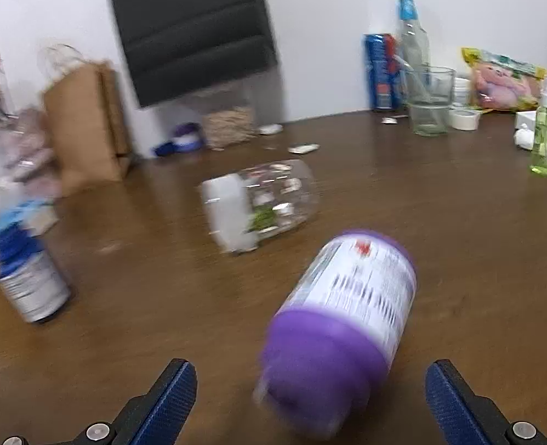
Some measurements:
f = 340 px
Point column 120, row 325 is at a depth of 10.1 inches.
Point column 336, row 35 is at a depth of 23.5 inches.
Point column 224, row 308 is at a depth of 9.7 inches.
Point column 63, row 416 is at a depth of 7.2 inches.
